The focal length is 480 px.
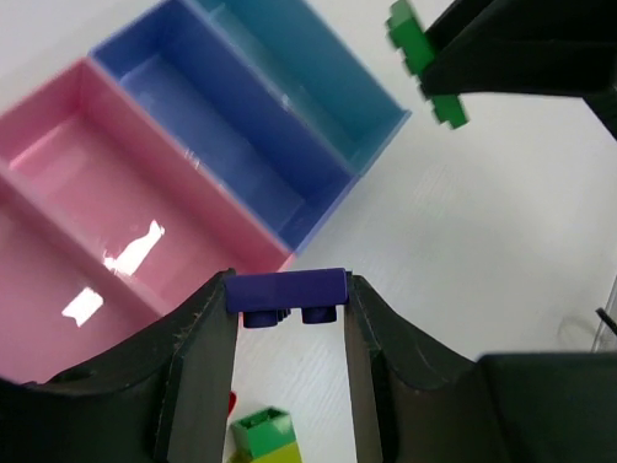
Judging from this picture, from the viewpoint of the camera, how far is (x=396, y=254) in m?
0.42

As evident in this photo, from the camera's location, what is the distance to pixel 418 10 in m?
0.49

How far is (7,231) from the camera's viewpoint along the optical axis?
290 mm

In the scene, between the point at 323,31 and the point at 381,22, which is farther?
the point at 381,22

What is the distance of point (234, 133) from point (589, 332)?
427mm

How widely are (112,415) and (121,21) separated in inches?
14.10

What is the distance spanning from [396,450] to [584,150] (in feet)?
2.00

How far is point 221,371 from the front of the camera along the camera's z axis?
12.3 cm

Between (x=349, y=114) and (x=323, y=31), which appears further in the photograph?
(x=349, y=114)

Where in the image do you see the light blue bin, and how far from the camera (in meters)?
(294, 65), 0.389 meters

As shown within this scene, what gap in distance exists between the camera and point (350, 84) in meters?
0.37

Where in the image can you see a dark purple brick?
(286, 290)

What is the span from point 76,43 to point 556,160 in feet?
1.62

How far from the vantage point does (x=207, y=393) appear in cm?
10.5

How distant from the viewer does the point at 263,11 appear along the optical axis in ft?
1.20

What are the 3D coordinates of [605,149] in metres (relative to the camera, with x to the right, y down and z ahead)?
(0.370, -0.103, 0.591)

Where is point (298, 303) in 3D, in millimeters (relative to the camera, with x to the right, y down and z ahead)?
(-3, 19, 126)

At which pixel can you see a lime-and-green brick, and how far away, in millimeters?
[266, 450], 308 millimeters

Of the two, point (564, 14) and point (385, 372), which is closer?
point (385, 372)

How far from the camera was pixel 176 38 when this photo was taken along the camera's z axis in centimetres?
32.9
